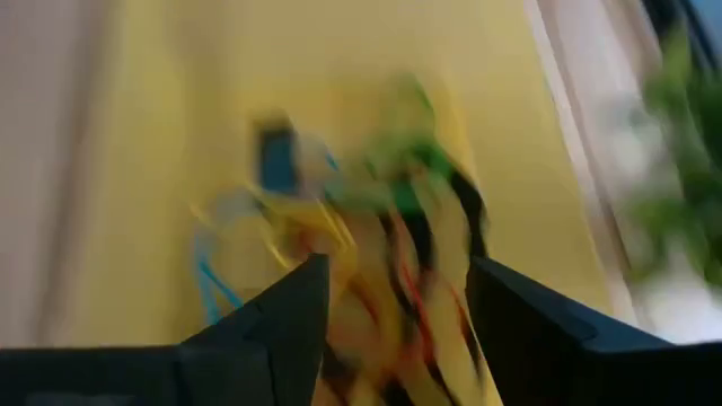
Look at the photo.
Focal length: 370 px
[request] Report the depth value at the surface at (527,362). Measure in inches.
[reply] 2.9 in
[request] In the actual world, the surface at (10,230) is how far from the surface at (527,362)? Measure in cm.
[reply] 22.9 cm
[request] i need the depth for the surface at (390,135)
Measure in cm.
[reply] 22.1 cm
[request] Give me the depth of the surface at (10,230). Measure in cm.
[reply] 17.5 cm
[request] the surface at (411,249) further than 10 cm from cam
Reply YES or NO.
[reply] YES
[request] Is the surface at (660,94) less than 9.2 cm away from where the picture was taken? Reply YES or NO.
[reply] NO
